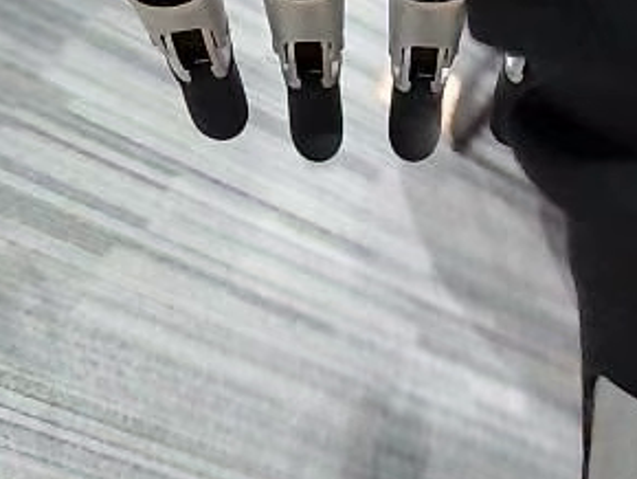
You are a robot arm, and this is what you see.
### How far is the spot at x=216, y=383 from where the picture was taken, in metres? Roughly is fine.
0.66 m or so.

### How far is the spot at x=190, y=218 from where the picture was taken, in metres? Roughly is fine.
0.75 m or so.

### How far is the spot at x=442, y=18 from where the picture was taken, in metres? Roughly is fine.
0.15 m or so.

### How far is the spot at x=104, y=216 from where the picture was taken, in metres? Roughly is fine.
0.72 m or so.

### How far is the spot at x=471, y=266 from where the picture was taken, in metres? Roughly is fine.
0.86 m or so.

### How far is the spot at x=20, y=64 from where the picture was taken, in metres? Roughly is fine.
0.78 m or so.

